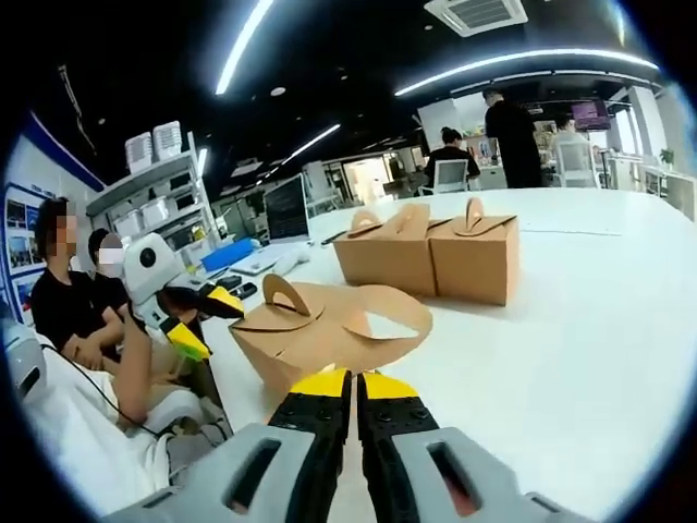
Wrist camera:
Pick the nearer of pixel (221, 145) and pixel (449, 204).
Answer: pixel (449, 204)
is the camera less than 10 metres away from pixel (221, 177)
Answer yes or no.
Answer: yes
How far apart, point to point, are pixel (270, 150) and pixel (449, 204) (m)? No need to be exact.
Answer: 5.1 metres
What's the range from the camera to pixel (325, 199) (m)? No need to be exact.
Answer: 5.2 metres
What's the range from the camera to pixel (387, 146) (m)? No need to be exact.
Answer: 5.1 metres
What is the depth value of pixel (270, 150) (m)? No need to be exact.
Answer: 4.6 metres
